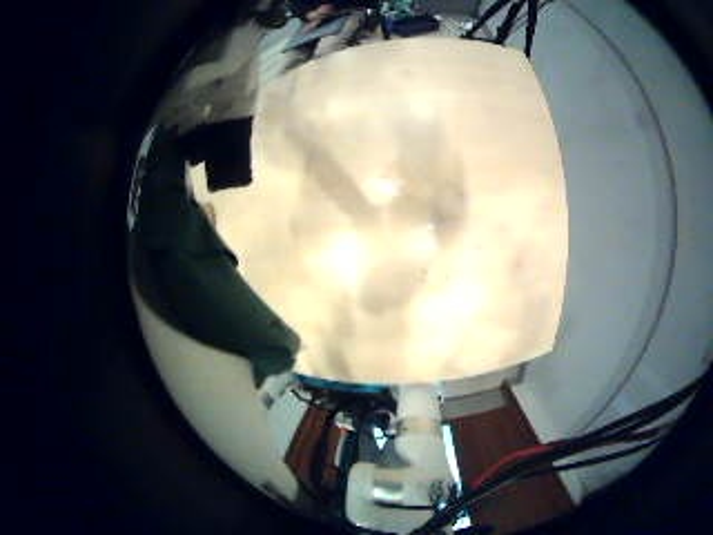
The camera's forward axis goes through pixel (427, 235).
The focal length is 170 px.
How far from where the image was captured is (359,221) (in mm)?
261

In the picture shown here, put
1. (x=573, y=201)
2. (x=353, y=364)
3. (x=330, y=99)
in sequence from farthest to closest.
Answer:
(x=573, y=201) → (x=353, y=364) → (x=330, y=99)

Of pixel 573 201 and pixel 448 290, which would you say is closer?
pixel 448 290

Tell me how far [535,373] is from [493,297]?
1.31 meters

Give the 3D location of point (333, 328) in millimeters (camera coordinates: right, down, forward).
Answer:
(-187, 184, 275)

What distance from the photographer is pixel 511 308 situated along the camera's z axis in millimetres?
292

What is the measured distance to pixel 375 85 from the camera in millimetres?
240

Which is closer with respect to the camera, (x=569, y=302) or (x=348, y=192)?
(x=348, y=192)

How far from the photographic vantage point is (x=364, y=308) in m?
0.27

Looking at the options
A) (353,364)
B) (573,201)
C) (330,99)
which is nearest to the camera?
(330,99)

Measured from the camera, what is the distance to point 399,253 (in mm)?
269

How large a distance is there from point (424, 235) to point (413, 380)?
32.2cm

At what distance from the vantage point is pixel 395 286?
27.4 centimetres

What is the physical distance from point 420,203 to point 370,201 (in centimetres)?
8.0

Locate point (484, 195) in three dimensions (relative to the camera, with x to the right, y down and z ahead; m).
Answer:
(0.095, -0.068, 0.269)

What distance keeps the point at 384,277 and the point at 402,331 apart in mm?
110

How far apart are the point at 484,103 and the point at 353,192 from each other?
0.29 m

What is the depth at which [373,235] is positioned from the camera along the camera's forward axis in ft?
0.87

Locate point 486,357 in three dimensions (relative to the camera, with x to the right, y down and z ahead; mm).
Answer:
(128, 266, 300)

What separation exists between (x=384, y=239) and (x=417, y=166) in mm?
131

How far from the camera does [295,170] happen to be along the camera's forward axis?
246 millimetres

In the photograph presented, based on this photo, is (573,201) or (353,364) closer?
(353,364)

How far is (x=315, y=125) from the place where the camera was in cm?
24.0
